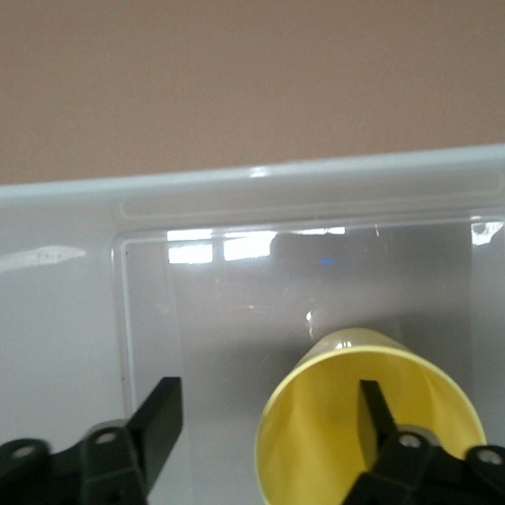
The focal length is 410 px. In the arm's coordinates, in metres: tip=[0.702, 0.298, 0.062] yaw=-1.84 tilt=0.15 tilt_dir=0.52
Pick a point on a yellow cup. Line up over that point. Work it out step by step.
Yellow cup: at (309, 462)
Where the gripper would land: (270, 411)
Offset right in the picture ≈ 0.015 m
Offset up in the picture ≈ -0.027 m
Picture right, in the arm's axes = (cos(yaw), sin(yaw)) = (cos(-1.84), sin(-1.84)) = (-0.266, -0.964)
Picture up, in the arm's axes = (-sin(yaw), cos(yaw)) = (0.964, -0.266)
Move = offset right * picture right + offset up * picture up = 0.015 * (-0.266, -0.964) + (-0.027) * (0.964, -0.266) = (-0.030, -0.007) m
New position = tip + move = (0.702, 0.298) + (-0.030, -0.007) = (0.672, 0.291) m
Length of the move = sqrt((-0.030)^2 + (-0.007)^2) = 0.031 m
Lined up to begin with (within 0.02 m)? 0.031 >= 0.02, so no
